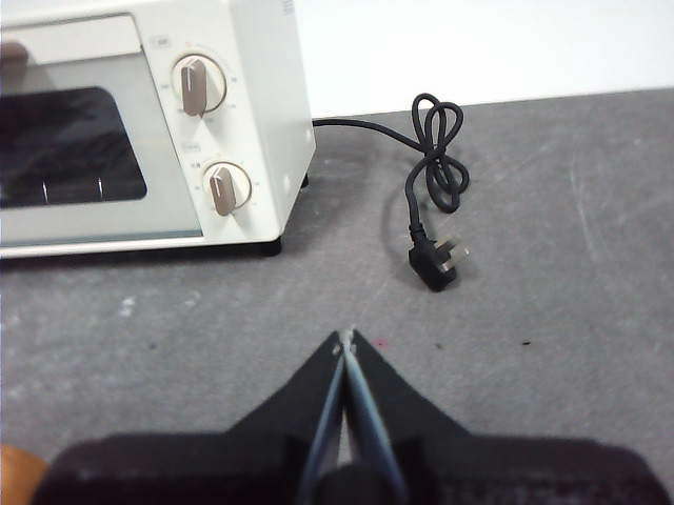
> What's the distance from my viewpoint to the potato seen at x=17, y=467 (centimetres)?
roughly 20.0 cm
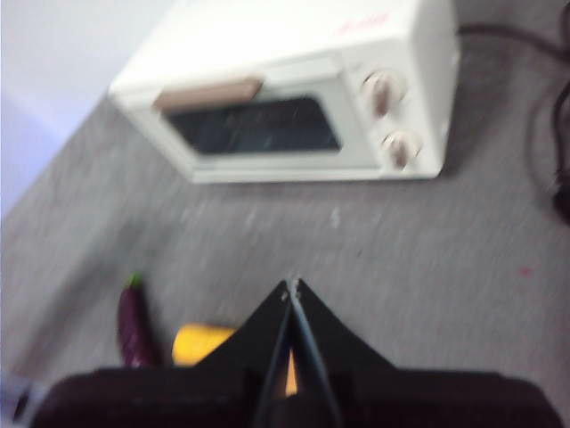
> What's the distance from my viewpoint to the corn cob seen at x=200, y=343 (centimetres)?
roughly 42.5 cm
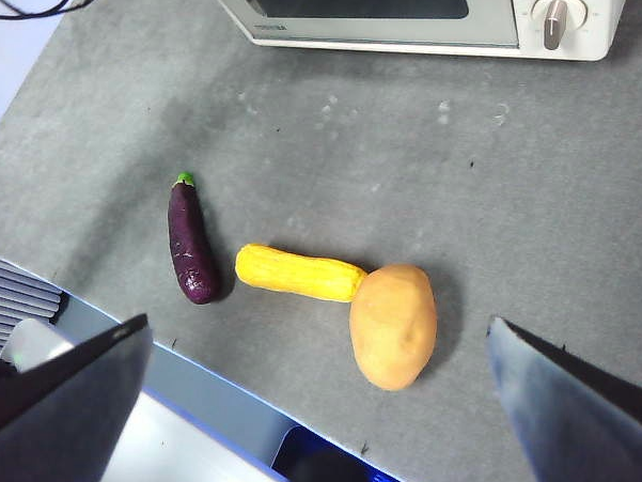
> What's the distance from my viewpoint to the point at x=487, y=312 (centimetres)?
roughly 37.1 cm
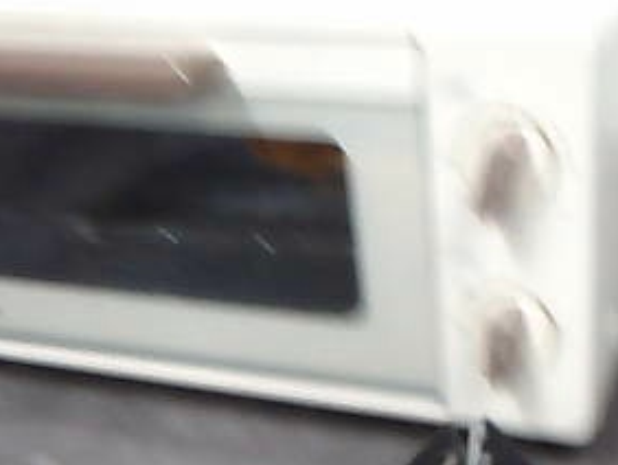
> What's the distance from my viewpoint to the point at x=608, y=77 (centimetres)?
roughly 34.9 cm
